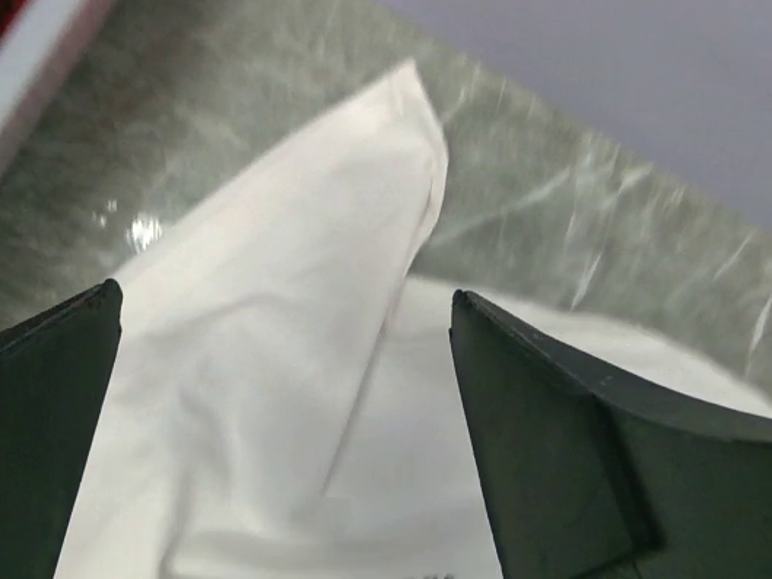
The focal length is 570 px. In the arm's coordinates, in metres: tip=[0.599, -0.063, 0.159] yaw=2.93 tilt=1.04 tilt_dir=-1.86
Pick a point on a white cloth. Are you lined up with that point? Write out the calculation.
White cloth: pixel (282, 436)
Going straight down, the gripper lands at: (261, 308)
Offset right in the picture ≈ 0.011 m
Offset up in the picture ≈ -0.061 m
Picture right, in the arm's axes = (cos(yaw), sin(yaw)) = (cos(2.93), sin(2.93)) = (-0.978, 0.210)
Picture up, in the arm's axes = (-sin(yaw), cos(yaw)) = (-0.210, -0.978)
Move = offset right × picture right + offset up × picture up = 0.011 × (-0.978, 0.210) + (-0.061) × (-0.210, -0.978) = (0.002, 0.062) m
Target = tip + move = (0.599, -0.063) + (0.002, 0.062) = (0.601, -0.001) m
Distance to move = √(0.002² + 0.062²) = 0.062 m
Lined up (within 0.02 m)? 0.062 ≥ 0.02, so no
